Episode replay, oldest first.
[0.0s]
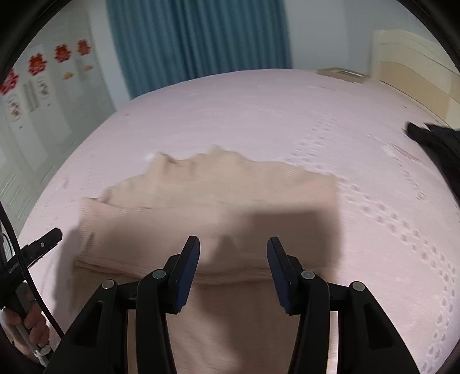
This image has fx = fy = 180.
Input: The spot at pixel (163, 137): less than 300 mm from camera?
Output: No.
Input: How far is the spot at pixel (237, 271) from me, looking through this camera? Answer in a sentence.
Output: In this image, the depth of the spot at pixel (237, 271) is roughly 168 mm.
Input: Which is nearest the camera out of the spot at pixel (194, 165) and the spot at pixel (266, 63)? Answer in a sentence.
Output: The nearer to the camera, of the spot at pixel (194, 165) and the spot at pixel (266, 63), is the spot at pixel (194, 165).
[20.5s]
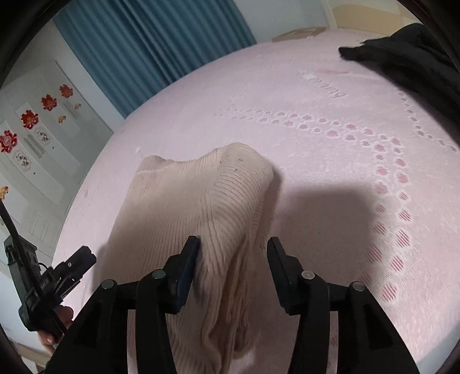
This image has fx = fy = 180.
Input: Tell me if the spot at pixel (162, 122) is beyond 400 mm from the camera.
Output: Yes.
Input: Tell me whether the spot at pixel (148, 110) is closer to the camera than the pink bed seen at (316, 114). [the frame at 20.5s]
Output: No.
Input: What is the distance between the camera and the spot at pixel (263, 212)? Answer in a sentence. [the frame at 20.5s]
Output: The image puts the spot at pixel (263, 212) at a depth of 186 mm.
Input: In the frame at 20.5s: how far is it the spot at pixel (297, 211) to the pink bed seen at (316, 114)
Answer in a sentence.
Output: The straight-line distance between the spot at pixel (297, 211) and the pink bed seen at (316, 114) is 179 mm.
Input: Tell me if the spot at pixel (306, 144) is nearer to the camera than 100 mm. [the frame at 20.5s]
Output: No.
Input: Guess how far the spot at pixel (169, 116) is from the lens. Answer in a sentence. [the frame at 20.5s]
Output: In camera coordinates, the spot at pixel (169, 116) has a depth of 573 mm.
